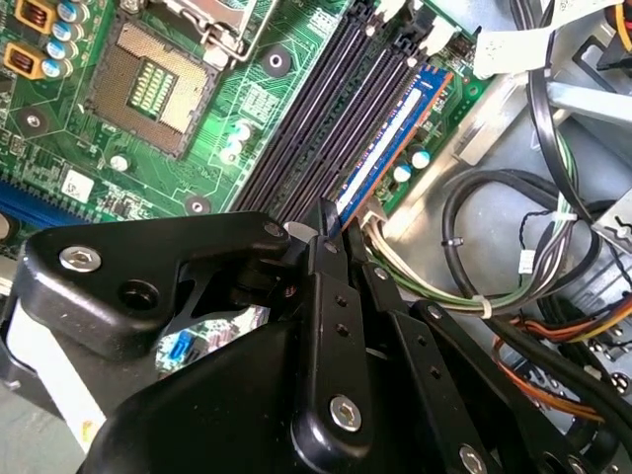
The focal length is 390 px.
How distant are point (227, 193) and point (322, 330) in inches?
4.68

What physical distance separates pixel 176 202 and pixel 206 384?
0.135m

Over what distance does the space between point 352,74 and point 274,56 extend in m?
0.032

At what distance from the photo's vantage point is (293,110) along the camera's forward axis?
6.37 inches

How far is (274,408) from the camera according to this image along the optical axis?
6.6 centimetres

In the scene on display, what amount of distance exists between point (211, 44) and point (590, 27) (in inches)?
6.01

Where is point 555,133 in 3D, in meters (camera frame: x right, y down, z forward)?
(0.086, -0.037, 0.139)

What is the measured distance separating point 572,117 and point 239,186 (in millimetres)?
155

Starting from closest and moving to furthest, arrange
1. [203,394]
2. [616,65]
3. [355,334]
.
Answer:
[203,394]
[355,334]
[616,65]

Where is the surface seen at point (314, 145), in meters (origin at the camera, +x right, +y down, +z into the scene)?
(0.000, -0.039, 0.168)

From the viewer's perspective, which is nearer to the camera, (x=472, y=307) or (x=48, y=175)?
(x=472, y=307)

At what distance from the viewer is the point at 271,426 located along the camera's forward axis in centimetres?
6.3

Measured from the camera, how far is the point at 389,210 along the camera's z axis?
195mm

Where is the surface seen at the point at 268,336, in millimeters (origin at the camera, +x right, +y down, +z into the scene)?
(-10, 21, 81)

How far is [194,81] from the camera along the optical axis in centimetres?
15.8

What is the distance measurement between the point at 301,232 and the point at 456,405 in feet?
0.234

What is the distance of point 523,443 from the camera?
0.077m

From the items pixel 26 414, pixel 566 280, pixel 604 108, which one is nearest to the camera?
pixel 604 108

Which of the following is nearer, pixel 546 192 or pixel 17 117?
pixel 17 117

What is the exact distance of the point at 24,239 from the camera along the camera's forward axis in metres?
0.191

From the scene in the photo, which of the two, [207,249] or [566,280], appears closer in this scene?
[207,249]

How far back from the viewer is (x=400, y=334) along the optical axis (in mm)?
91

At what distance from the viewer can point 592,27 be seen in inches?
6.20
